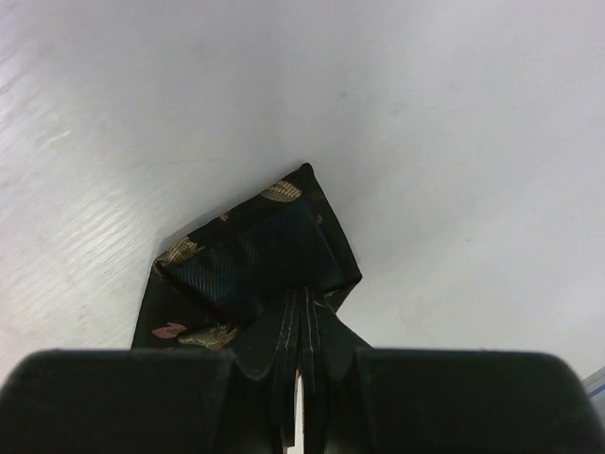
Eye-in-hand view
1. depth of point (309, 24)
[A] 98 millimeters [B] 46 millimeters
[A] 98 millimeters
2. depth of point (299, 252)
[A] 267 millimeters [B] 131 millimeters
[B] 131 millimeters
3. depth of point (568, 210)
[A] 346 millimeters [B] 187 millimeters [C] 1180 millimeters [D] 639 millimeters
[B] 187 millimeters
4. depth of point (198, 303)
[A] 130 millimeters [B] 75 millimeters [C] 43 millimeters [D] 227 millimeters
[A] 130 millimeters
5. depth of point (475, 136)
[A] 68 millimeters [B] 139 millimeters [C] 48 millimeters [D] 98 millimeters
[B] 139 millimeters
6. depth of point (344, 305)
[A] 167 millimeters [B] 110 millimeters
[A] 167 millimeters
